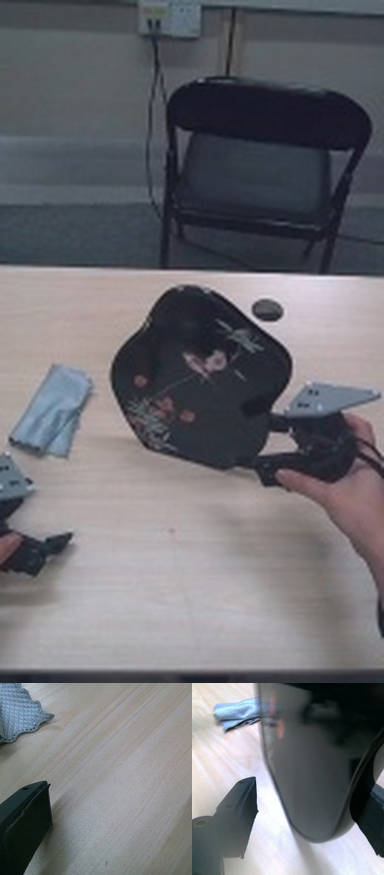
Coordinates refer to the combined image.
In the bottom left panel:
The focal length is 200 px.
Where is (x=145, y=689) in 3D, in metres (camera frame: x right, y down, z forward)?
(0.037, -0.066, 0.143)

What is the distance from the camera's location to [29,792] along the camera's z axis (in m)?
0.079

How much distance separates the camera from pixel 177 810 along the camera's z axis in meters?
0.099

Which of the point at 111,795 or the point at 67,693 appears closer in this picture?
the point at 111,795

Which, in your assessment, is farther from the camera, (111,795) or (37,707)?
(37,707)

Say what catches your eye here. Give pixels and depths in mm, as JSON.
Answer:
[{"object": "desk", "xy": [160, 737], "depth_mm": 122}]

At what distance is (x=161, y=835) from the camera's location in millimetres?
94

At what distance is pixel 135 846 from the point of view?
0.305ft

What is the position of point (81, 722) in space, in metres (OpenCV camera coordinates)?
(-0.009, -0.037, 0.133)

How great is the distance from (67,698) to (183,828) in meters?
0.115

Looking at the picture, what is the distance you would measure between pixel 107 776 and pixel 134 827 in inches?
1.25

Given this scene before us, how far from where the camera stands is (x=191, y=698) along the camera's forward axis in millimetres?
136

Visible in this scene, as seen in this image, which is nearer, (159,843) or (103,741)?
(159,843)

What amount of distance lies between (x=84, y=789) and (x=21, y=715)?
0.068 meters

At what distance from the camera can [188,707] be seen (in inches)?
5.20

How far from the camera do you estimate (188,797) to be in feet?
0.334

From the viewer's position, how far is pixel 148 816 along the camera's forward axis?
0.099 metres

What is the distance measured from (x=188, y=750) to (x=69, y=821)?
0.262ft
